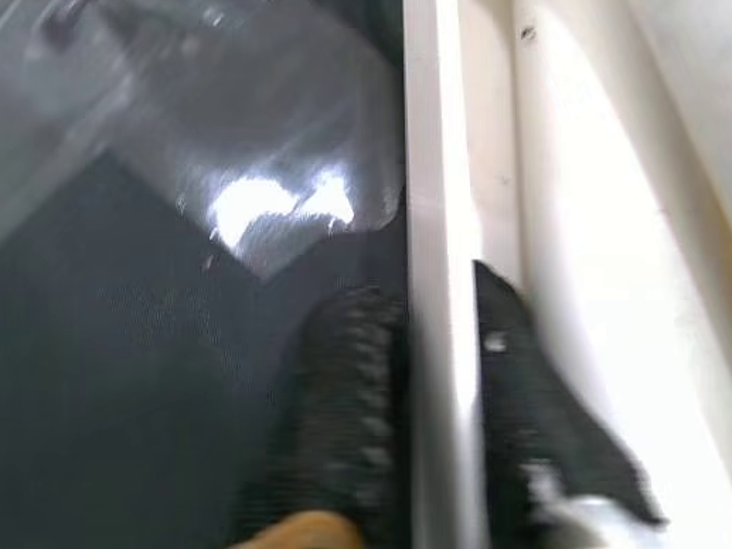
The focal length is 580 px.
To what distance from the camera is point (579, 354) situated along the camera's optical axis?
0.295 ft

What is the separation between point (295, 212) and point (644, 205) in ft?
0.20

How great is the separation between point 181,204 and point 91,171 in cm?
2.0

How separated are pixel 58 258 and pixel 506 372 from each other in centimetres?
8.4

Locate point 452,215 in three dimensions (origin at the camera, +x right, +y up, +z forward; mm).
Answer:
(12, 8, 79)

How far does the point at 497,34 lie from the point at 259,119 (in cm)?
5.3

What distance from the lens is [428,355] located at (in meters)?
0.08

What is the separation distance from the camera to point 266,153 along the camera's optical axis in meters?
0.11

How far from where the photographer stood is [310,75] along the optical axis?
115 mm

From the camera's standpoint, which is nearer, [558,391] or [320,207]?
[558,391]

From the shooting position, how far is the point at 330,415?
0.06 metres

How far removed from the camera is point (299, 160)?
11.0 cm

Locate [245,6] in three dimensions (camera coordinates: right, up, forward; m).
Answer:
(-0.026, 0.058, 0.120)

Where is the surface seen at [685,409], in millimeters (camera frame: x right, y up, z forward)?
(50, -21, 88)

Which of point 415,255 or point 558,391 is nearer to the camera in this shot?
point 558,391

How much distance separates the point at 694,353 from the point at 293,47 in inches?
3.71

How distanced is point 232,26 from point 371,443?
97mm

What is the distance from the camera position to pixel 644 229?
98mm

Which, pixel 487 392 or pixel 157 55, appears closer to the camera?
pixel 487 392

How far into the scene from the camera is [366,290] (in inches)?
3.67

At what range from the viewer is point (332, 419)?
0.06 m
